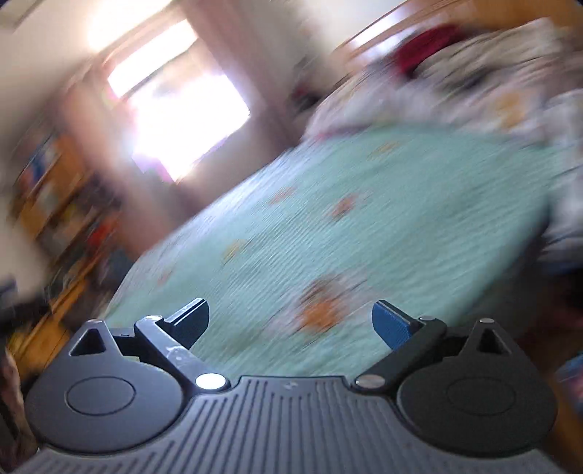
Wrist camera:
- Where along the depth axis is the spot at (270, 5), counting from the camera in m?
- 2.04 m
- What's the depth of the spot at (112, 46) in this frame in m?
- 1.84 m
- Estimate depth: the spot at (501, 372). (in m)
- 0.05 m
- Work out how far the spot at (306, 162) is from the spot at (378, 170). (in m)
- 0.62 m
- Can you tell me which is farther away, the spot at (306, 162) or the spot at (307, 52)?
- the spot at (307, 52)
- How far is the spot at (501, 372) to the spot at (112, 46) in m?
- 3.35 m
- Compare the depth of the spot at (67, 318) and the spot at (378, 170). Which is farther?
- the spot at (67, 318)
